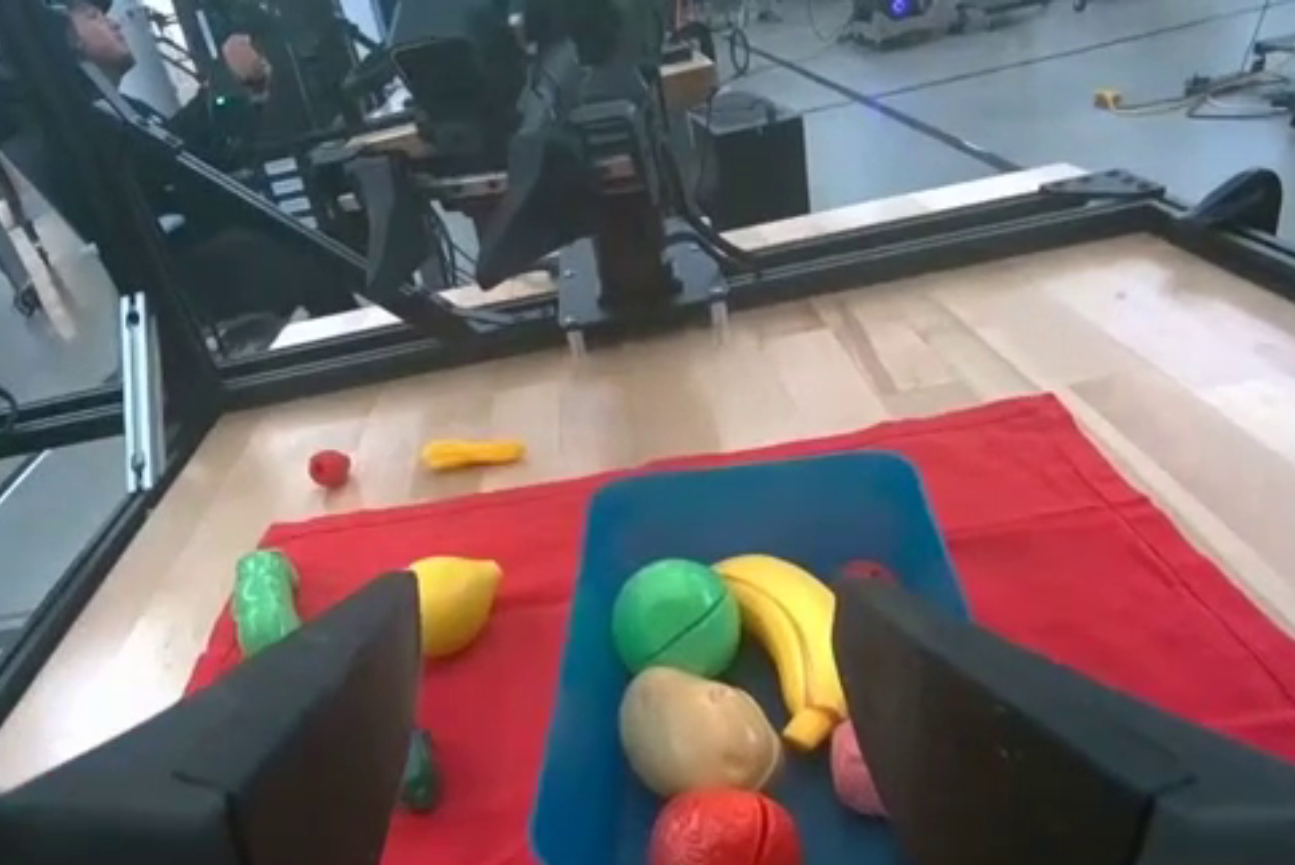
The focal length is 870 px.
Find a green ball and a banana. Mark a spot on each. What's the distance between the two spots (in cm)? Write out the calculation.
Green ball: at (675, 611), depth ~ 31.7 cm
Banana: at (787, 603), depth ~ 32.4 cm
Difference across the image ~ 4.3 cm
Depth difference = 32.4 - 31.7 = 0.7 cm
Total distance = sqrt(difference across the image**2 + depth difference**2) = sqrt(4.3**2 + 0.7**2) = 4.4 cm
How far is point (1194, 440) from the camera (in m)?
0.404
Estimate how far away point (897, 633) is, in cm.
8.9
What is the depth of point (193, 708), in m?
0.069
